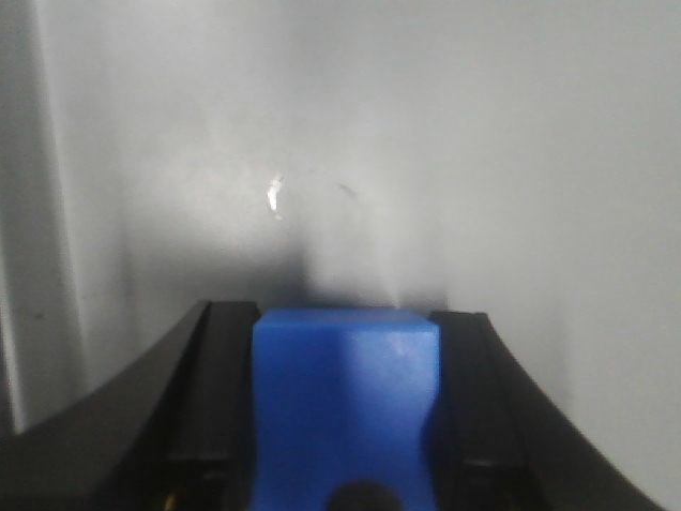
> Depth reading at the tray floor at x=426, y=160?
Depth: 13.8 centimeters.
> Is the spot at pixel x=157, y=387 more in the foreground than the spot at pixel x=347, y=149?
Yep
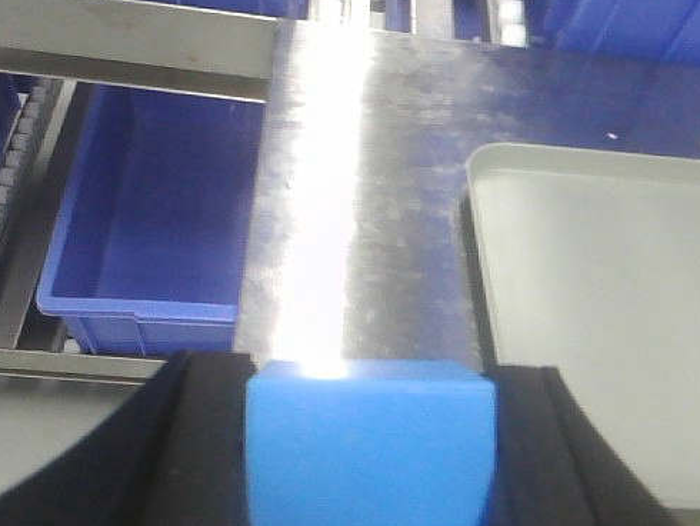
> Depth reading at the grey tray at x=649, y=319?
Depth: 40.7 centimeters.
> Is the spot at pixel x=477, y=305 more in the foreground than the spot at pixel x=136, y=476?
Nope
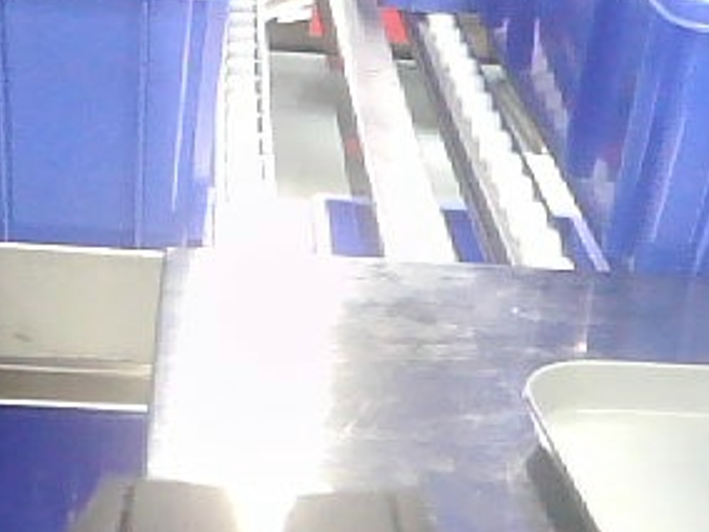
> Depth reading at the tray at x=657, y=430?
Depth: 46.7 centimeters.
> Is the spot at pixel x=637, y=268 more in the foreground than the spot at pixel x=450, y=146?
Yep
